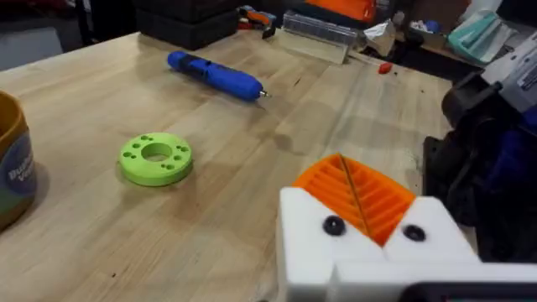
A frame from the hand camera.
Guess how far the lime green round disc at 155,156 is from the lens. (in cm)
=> The camera sees the lime green round disc at 155,156 at a depth of 41.0 cm.
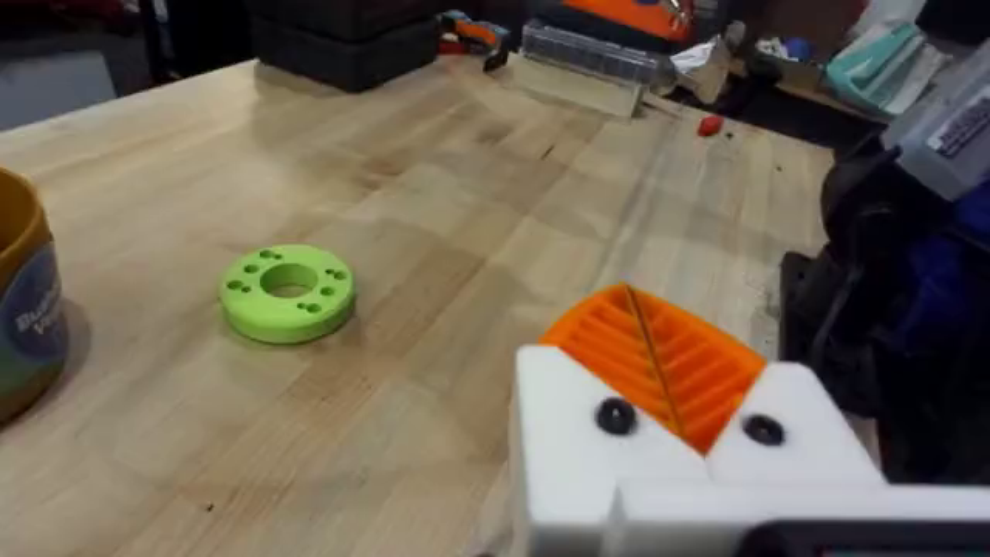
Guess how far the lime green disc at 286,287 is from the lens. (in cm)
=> The camera sees the lime green disc at 286,287 at a depth of 41.0 cm.
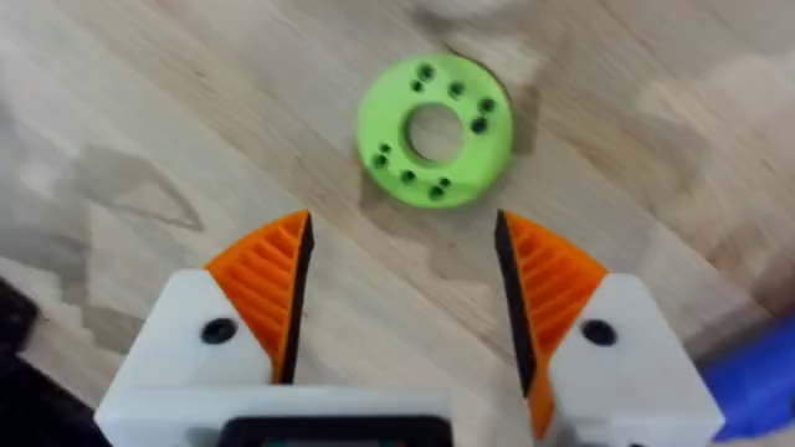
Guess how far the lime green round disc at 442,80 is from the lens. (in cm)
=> The camera sees the lime green round disc at 442,80 at a depth of 24.6 cm.
